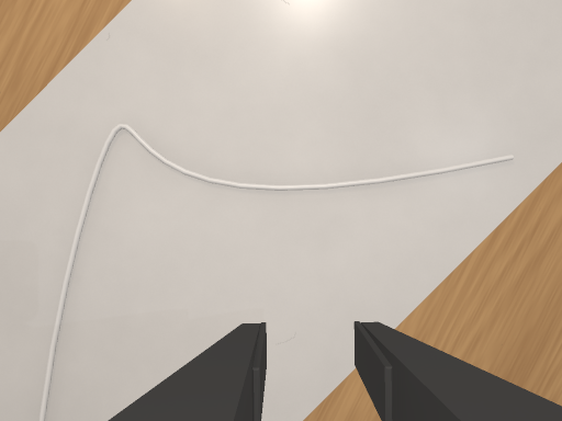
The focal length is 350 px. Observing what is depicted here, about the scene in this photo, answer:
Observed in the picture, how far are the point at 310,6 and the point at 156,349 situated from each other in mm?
224

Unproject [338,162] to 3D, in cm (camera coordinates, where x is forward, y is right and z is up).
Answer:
(20.9, 3.4, 2.8)

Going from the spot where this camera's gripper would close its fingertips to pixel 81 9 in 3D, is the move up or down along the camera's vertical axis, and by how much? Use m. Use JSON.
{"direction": "up", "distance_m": 0.171}

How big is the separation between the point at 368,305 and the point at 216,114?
0.14m

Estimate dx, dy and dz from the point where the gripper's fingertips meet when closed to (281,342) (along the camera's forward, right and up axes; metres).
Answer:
(0.074, -0.011, -0.027)

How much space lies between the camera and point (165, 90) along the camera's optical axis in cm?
20.8

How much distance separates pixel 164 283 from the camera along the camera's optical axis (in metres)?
0.21

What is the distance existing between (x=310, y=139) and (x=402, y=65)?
0.231ft

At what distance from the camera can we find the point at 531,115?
0.686 feet

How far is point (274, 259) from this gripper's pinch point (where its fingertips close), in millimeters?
78

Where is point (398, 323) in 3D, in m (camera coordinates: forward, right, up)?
(0.210, 0.070, -0.068)

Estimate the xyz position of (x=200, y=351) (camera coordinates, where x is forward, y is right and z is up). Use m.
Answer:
(0.209, -0.048, -0.084)

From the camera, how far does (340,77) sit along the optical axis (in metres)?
0.21

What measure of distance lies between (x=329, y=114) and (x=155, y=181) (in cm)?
11.1

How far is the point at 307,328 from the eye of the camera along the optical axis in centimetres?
20.9

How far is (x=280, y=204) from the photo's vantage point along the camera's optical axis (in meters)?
0.21

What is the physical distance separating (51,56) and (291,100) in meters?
0.14

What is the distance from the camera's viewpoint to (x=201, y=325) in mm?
209

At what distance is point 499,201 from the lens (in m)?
0.21

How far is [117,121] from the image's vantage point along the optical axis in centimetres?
20.8

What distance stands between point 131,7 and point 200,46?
4.7 centimetres
